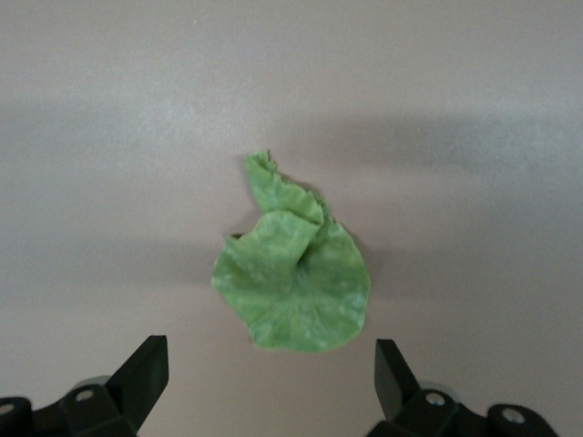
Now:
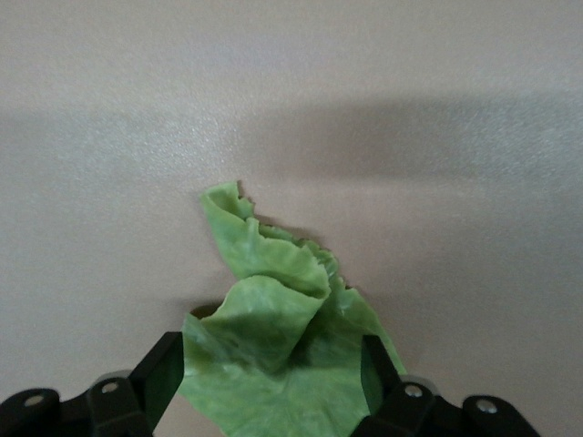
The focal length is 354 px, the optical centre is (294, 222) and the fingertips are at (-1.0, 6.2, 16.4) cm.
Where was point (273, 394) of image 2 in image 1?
[283, 293]
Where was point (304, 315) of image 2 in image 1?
[307, 236]
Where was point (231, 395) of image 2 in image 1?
[254, 293]
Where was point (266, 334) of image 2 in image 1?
[281, 249]
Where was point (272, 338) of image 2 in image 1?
[285, 252]
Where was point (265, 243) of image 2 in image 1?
[285, 188]
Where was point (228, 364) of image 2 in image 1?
[253, 272]
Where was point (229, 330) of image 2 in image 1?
[256, 247]
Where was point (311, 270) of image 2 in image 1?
[312, 209]
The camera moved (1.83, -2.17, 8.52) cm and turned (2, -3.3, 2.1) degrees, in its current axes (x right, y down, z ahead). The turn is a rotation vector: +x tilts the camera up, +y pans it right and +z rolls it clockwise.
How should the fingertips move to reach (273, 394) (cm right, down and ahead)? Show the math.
In image 1: (283, 293)
Lens distortion: small
With the camera's turn undone = (283, 293) rotated by (-2, 3.3, -2.1) degrees = (306, 306)
Disparity in y = 306 - 394 = -88 px
Pixels from centre = 306 - 222 = 84 px
Depth = (focal length × move down - pixels from centre × move ahead) / disparity = (354 × (-2.17) - 84 × 8.52) / (-88) = (-768.18 - 715.68) / (-88) = -1483.86 / (-88) = 16.9 cm
Right of the camera = (x - centre x) × depth / focal length = (273 - 294) × 16.9 / 354 = -1.0 cm
Down from the camera = (y - centre y) × depth / focal length = (394 - 222) × 16.9 / 354 = 8.2 cm
Offset = (right, down, depth) - fingertips = (-1.0, 8.2, 16.9) - (-1.0, 6.2, 16.4) = (0.0, 2.0, 0.5) cm
Would the fingertips close on that exact spot? no
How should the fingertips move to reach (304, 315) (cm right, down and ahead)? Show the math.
In image 1: (307, 236)
Lens distortion: small
With the camera's turn undone = (307, 236) rotated by (-2, 3.3, -2.1) degrees = (328, 248)
Disparity in y = 248 - 315 = -67 px
Pixels from centre = 248 - 222 = 26 px
Depth = (focal length × move down - pixels from centre × move ahead) / disparity = (354 × (-2.17) - 26 × 8.52) / (-67) = (-768.18 - 221.52) / (-67) = -989.7 / (-67) = 14.8 cm
Right of the camera = (x - centre x) × depth / focal length = (304 - 294) × 14.8 / 354 = 0.4 cm
Down from the camera = (y - centre y) × depth / focal length = (315 - 222) × 14.8 / 354 = 3.9 cm
Offset = (right, down, depth) - fingertips = (0.4, 3.9, 14.8) - (-1.0, 6.2, 16.4) = (1.4, -2.3, -1.6) cm
Would the fingertips close on that exact spot? no
